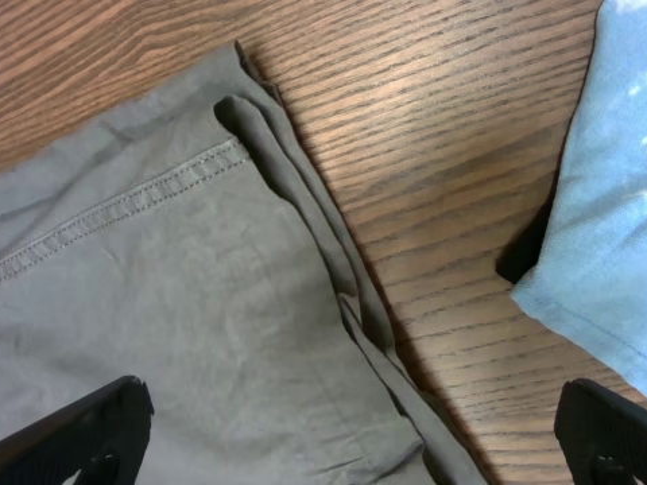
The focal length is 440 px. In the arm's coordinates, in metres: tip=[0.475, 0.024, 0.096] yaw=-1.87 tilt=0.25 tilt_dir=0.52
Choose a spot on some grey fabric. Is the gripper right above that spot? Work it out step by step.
Grey fabric: pixel (148, 257)
Spot straight below the gripper: (397, 262)
Gap right in the image ≈ -0.124 m
Gap up in the image ≈ -0.007 m
Image right, in the arm's axes = (cos(yaw), sin(yaw)) = (cos(-1.87), sin(-1.87)) = (-0.295, -0.956)
Image up, in the arm's axes = (-sin(yaw), cos(yaw)) = (0.956, -0.295)
Move = gap right × image right + gap up × image up = -0.124 × (-0.295, -0.956) + (-0.007) × (0.956, -0.295) = (0.030, 0.121) m
Target = tip + move = (0.475, 0.024) + (0.030, 0.121) = (0.505, 0.145) m
Length of the move = √(0.030² + 0.121²) = 0.125 m
Lined up (within 0.02 m)? 0.125 ≥ 0.02, so no
